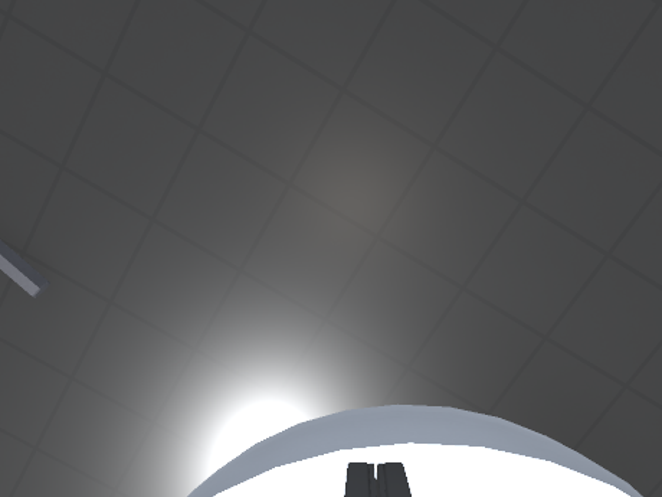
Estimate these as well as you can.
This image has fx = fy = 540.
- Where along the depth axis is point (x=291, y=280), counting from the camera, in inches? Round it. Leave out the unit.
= 7
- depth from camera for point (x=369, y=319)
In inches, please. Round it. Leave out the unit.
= 7
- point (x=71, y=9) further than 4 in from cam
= Yes.
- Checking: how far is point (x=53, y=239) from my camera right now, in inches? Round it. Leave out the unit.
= 7
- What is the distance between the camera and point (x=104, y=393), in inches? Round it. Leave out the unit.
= 7
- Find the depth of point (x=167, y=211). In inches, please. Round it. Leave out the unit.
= 7
